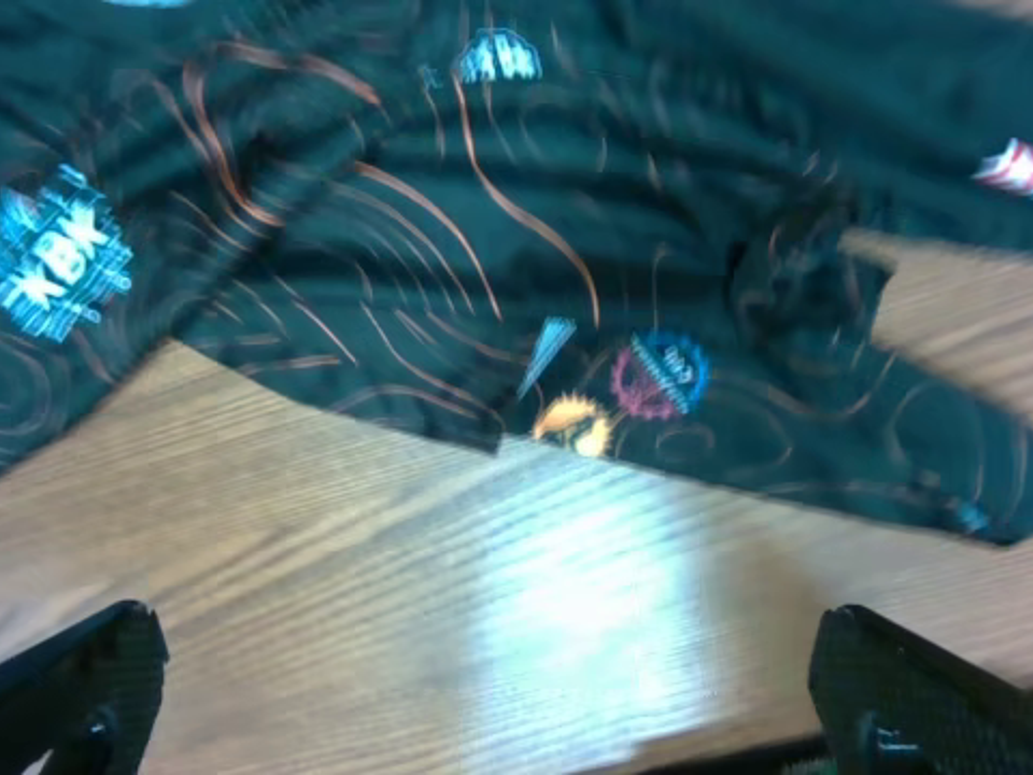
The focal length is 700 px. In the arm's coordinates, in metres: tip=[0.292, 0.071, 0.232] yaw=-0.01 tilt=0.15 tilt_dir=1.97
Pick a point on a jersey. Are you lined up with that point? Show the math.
Jersey: pixel (480, 214)
Spot straight below the gripper: (521, 313)
Offset right in the image ~ -0.019 m
Offset up in the image ~ 0.045 m
Image right, in the arm's axes = (cos(yaw), sin(yaw)) = (cos(-0.01), sin(-0.01)) = (1.000, -0.010)
Image up, in the arm's axes = (-sin(yaw), cos(yaw)) = (0.010, 1.000)
Move = offset right * image right + offset up * image up = -0.019 * (1.000, -0.010) + 0.045 * (0.010, 1.000) = (-0.019, 0.045) m
Goal = tip + move = (0.292, 0.071) + (-0.019, 0.045) = (0.273, 0.116) m
Distance to move = sqrt((-0.019)**2 + 0.045**2) = 0.049 m
Lined up (within 0.02 m)? 0.049 >= 0.02, so no
